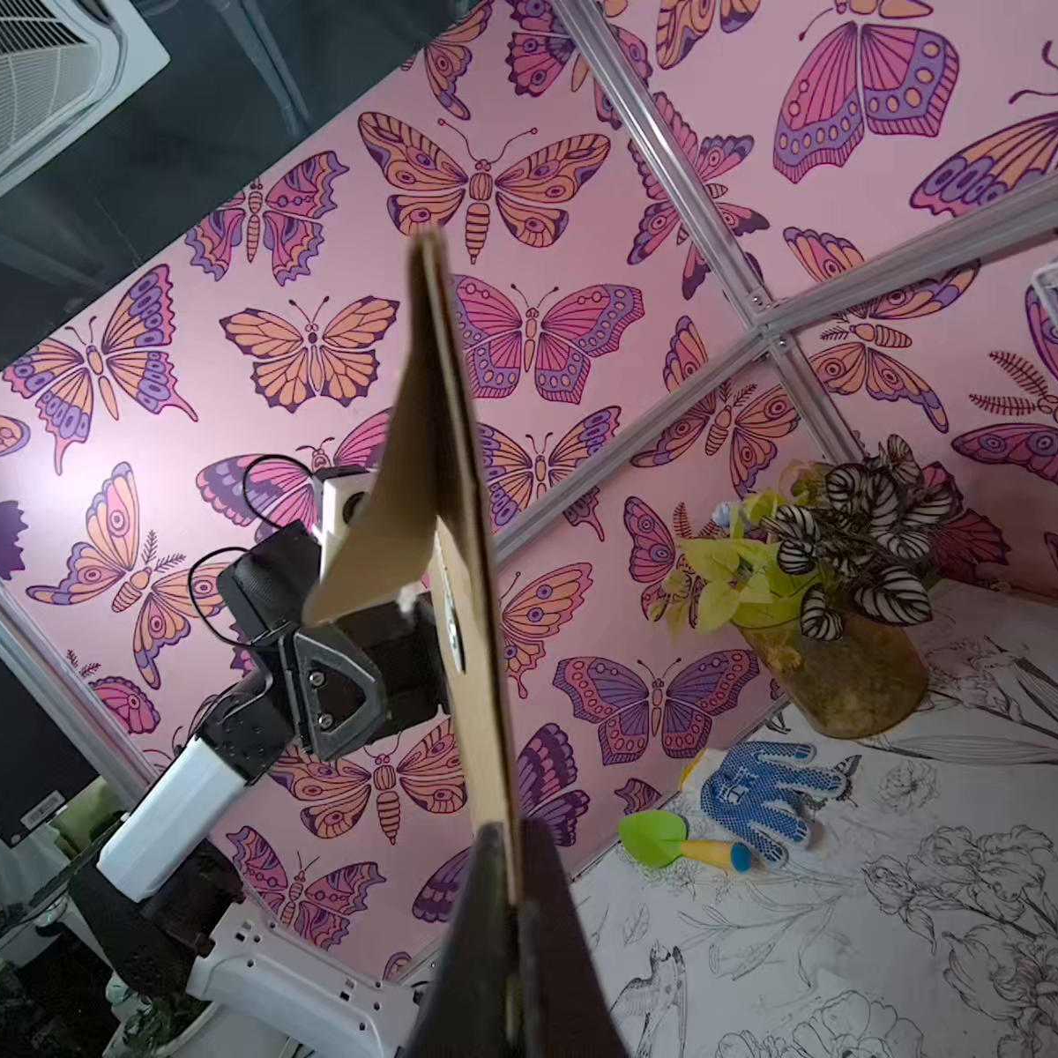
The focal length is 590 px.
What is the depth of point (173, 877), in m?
0.520
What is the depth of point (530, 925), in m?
0.072
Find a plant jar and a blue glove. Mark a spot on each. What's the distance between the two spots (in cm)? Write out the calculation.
Plant jar: at (852, 681), depth ≈ 65.4 cm
Blue glove: at (769, 780), depth ≈ 69.8 cm
Difference across the image ≈ 14.0 cm
Depth difference = 69.8 - 65.4 = 4.4 cm
Total distance = sqrt(difference across the image^2 + depth difference^2) = sqrt(14.0^2 + 4.4^2) = 14.7 cm
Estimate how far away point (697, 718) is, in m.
0.871
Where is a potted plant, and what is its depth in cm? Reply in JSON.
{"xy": [816, 567], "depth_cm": 57.5}
